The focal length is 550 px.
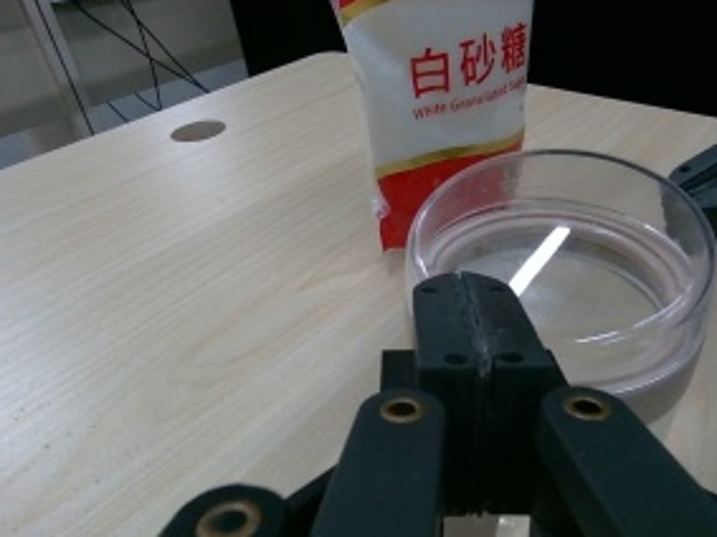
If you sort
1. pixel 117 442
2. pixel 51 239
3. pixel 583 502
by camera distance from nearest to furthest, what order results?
pixel 583 502, pixel 117 442, pixel 51 239

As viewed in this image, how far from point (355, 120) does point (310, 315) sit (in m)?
0.259

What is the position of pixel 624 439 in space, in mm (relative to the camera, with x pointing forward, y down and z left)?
(62, 20, -32)

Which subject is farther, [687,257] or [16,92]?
[16,92]

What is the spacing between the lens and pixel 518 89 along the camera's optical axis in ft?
0.905

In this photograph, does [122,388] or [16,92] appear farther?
[16,92]

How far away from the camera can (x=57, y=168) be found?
46.9cm

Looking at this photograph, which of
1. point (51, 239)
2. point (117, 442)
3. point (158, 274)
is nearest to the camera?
point (117, 442)

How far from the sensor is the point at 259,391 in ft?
0.821

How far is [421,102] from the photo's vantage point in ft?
0.848

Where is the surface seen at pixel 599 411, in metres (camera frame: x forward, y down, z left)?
(0.068, 0.019, -0.031)

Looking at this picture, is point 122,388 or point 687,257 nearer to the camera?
point 687,257

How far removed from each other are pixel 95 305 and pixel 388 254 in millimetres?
163

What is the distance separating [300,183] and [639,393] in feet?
1.099

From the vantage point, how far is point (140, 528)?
20.4 centimetres

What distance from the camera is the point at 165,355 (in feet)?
0.905

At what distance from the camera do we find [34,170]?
467 mm

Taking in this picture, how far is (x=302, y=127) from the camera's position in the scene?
1.605ft

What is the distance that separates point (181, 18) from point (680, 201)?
172.9 centimetres

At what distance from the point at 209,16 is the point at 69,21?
38.6 centimetres

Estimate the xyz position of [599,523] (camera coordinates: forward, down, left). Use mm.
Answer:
(53, 26, -25)

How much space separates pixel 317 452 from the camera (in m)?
0.220

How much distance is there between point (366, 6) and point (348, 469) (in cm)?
21.9
